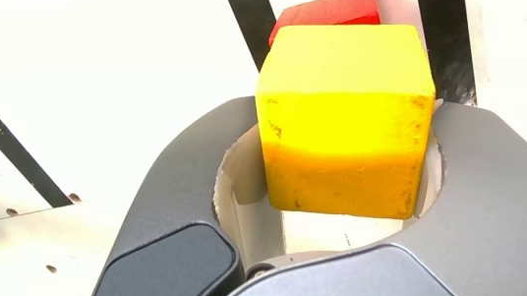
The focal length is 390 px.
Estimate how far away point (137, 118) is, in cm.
22.2
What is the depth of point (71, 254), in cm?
31.0
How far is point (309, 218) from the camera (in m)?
0.25
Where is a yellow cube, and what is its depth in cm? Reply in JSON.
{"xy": [344, 91], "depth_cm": 8.6}
